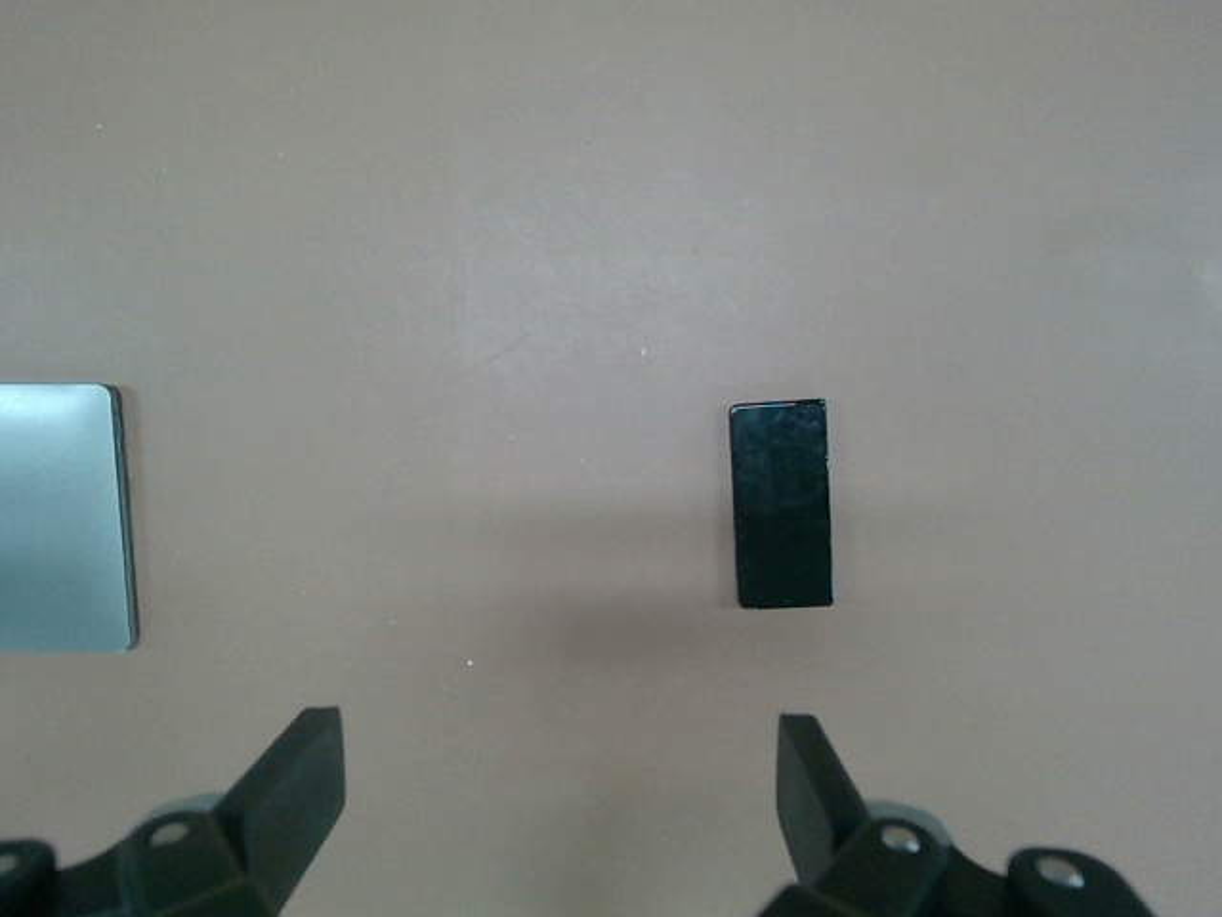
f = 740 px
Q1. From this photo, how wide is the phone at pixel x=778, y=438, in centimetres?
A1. The physical width of the phone at pixel x=778, y=438 comes out to 7.2cm.

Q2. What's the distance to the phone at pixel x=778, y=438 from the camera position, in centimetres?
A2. In camera coordinates, the phone at pixel x=778, y=438 has a depth of 55.3cm.

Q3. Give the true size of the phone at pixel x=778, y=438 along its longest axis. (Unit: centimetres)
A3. In the real world, the longest dimension of the phone at pixel x=778, y=438 is about 15.7cm.

